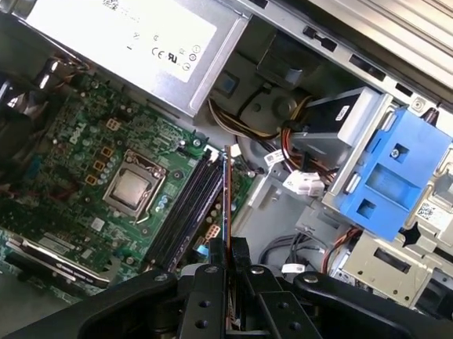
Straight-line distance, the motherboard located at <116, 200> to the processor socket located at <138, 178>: 3.5 cm.
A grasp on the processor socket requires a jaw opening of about 4.9 cm.
